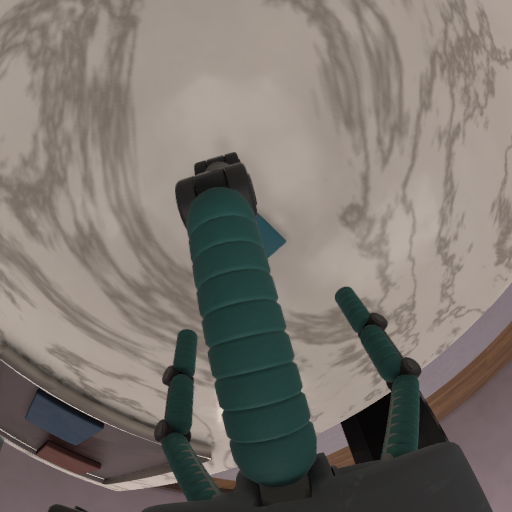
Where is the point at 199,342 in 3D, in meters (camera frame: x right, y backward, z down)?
(-0.061, -0.265, 0.093)

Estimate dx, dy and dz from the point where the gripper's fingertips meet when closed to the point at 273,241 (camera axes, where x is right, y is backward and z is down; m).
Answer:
(0.016, -0.041, -0.027)

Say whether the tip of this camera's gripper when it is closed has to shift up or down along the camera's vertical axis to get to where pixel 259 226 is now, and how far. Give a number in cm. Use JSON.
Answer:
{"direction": "up", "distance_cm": 3.8}

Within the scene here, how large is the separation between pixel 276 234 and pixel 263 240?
0.012 m

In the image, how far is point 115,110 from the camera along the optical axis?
152mm

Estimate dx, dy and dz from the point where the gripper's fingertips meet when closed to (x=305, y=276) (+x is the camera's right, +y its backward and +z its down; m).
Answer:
(0.048, -0.066, 0.004)

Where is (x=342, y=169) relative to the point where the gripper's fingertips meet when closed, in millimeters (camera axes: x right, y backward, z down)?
(72, -21, -85)

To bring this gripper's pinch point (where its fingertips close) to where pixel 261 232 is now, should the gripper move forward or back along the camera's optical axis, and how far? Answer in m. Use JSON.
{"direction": "forward", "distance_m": 0.036}

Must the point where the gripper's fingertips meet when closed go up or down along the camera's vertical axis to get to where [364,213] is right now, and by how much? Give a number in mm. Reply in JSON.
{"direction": "up", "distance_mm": 53}

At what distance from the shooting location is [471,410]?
1938 millimetres

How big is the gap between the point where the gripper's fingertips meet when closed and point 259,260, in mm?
127

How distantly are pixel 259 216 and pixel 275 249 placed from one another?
0.109 ft

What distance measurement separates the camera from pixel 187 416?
0.127 m

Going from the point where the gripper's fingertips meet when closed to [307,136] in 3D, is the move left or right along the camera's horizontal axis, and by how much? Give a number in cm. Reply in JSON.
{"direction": "right", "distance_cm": 4.0}

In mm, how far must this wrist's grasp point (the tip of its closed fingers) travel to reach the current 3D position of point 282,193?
72

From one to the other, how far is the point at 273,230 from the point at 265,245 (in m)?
0.015

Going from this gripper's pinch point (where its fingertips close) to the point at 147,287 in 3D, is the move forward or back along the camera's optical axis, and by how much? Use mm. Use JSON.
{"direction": "forward", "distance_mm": 50}

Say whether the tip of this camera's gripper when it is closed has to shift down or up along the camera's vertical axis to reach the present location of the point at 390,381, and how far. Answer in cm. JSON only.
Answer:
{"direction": "down", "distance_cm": 5.5}

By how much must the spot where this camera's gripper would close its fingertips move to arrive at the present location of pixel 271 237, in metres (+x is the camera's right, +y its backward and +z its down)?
(0.014, -0.039, -0.030)

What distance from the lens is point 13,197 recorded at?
0.163m
